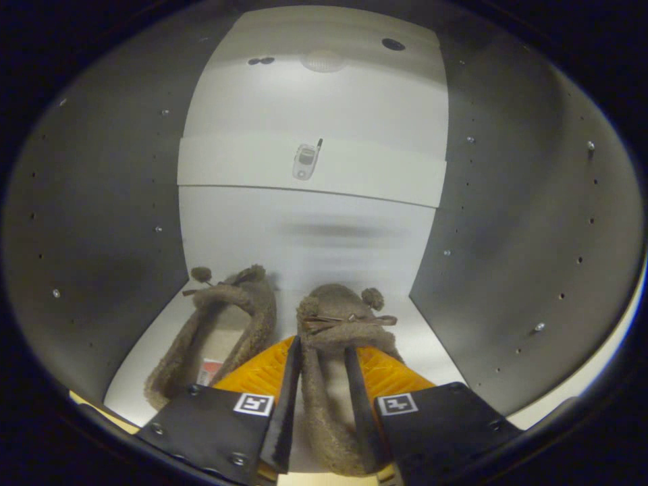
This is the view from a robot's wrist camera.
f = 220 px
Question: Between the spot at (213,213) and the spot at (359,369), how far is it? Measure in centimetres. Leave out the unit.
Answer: 25.8

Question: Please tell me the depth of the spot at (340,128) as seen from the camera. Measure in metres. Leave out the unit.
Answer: 0.231

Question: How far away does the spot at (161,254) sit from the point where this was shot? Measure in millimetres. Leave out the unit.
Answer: 220

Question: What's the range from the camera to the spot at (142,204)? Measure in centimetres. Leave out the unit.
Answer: 17.3

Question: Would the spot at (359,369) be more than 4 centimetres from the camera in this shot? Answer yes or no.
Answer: Yes

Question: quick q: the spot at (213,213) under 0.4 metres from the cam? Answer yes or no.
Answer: Yes

